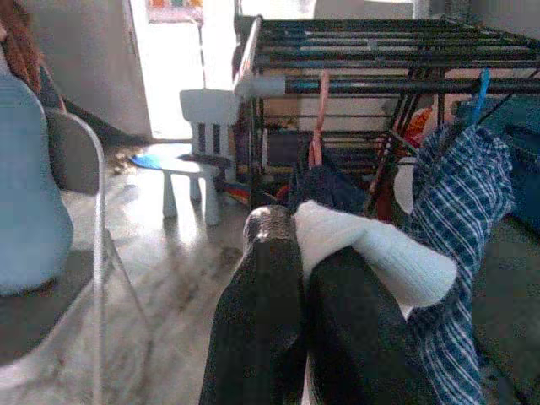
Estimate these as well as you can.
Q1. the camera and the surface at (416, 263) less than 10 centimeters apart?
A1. Yes

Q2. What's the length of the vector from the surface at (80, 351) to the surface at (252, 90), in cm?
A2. Around 101.3 centimeters

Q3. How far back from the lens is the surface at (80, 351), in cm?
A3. Around 102.1 centimeters

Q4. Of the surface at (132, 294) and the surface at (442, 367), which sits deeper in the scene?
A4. The surface at (132, 294)

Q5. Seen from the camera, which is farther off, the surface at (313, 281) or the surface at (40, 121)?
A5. The surface at (40, 121)

